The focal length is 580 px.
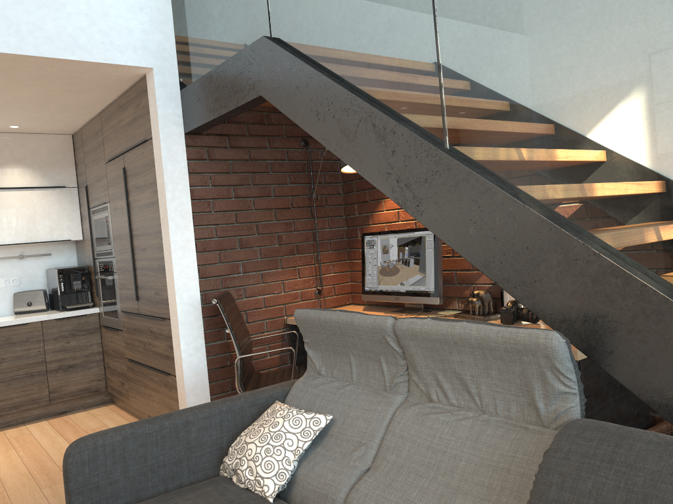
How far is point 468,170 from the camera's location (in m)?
1.87

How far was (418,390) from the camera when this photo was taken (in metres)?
2.00

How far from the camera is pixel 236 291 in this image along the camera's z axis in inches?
150

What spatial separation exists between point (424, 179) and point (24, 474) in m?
3.14

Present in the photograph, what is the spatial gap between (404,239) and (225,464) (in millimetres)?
1900

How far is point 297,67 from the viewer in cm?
259

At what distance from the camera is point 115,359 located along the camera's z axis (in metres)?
4.76

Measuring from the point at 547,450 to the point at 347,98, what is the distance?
150cm

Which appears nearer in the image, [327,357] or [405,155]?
[405,155]

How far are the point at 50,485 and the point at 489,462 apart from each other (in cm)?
280

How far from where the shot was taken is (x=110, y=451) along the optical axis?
6.78ft

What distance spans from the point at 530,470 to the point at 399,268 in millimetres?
2222

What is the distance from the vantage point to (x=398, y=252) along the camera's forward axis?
12.1 feet

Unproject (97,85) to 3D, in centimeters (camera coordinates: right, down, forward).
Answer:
(-156, -109, 380)

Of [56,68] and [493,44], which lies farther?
[56,68]

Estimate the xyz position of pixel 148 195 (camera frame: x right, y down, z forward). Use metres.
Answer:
(-1.22, -0.37, 3.80)

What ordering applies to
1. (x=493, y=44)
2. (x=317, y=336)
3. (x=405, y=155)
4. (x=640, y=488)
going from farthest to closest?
1. (x=317, y=336)
2. (x=405, y=155)
3. (x=493, y=44)
4. (x=640, y=488)

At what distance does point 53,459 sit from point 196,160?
2.16 m

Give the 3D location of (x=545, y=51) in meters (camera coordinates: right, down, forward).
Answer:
(0.60, -0.57, 1.67)

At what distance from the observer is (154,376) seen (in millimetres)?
4019

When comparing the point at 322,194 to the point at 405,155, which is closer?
the point at 405,155

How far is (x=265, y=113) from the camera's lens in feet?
13.1

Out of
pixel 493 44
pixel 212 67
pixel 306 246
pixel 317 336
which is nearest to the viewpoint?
pixel 493 44
